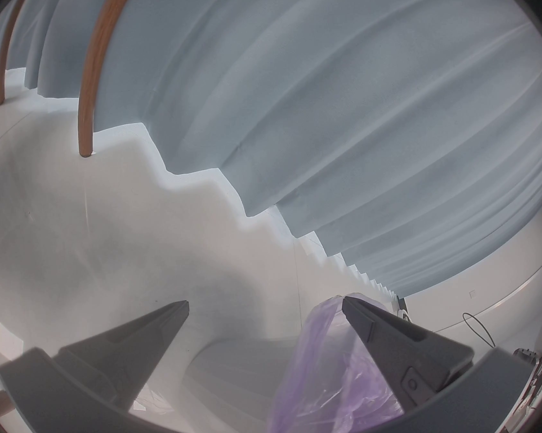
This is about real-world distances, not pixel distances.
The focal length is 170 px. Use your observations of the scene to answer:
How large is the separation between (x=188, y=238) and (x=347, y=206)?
0.38 metres

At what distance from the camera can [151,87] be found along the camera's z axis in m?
0.22

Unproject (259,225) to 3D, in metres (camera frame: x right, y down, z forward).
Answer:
(-0.033, 0.025, 0.469)

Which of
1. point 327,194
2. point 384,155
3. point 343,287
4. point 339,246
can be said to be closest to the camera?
point 384,155

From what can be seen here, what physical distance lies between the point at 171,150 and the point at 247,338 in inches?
15.34

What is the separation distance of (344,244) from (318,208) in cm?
22.6

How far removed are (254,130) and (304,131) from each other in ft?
0.38

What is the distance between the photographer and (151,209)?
0.26 metres

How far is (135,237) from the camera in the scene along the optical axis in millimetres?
220

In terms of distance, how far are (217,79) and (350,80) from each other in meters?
0.22

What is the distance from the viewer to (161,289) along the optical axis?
0.22 meters

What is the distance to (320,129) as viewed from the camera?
275mm

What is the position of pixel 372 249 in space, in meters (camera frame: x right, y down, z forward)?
(0.450, 0.142, 0.662)

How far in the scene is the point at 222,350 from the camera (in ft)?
0.75

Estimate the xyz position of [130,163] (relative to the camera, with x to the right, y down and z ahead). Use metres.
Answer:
(-0.281, -0.109, 0.261)

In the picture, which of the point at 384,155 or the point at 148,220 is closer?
the point at 148,220

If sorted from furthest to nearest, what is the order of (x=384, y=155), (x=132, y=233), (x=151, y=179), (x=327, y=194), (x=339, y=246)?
(x=339, y=246) → (x=327, y=194) → (x=384, y=155) → (x=151, y=179) → (x=132, y=233)

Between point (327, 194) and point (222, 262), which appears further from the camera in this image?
point (327, 194)

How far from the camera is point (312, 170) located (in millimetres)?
306

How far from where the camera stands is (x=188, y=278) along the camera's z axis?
0.26 meters

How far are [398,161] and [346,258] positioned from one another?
0.53m

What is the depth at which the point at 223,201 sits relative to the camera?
1.337ft

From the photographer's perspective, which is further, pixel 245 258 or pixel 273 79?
pixel 245 258
